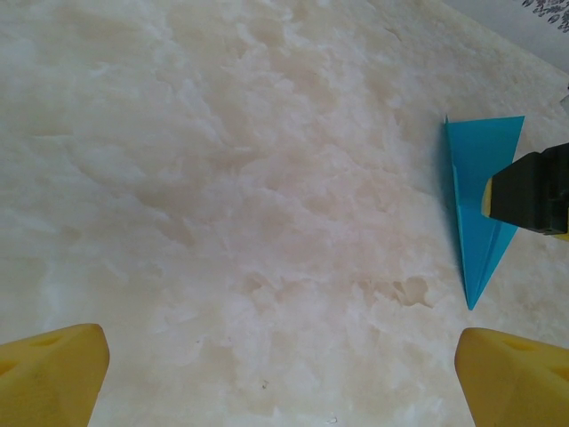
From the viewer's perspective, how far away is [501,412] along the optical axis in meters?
0.077

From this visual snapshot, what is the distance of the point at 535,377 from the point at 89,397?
0.101 m

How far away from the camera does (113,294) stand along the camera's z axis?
0.213 meters

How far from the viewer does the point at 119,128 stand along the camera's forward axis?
0.247m

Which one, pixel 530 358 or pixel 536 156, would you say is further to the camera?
pixel 536 156

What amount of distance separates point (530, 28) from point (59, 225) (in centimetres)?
69.9

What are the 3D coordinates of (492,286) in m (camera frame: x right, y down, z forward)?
(0.218, 0.071, 0.352)

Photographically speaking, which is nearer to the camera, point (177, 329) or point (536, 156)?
point (177, 329)

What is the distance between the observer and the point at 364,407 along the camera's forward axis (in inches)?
10.05

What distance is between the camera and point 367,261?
0.298 m

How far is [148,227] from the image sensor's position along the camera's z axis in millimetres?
234

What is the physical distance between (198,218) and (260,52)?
0.175m

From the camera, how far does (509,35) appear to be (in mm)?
553

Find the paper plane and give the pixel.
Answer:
(476, 205)

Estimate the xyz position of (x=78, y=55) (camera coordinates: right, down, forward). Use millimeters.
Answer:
(-146, -117, 252)

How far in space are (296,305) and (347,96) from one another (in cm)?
21.6

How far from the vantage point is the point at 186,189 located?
25.3cm

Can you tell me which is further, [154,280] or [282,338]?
[282,338]
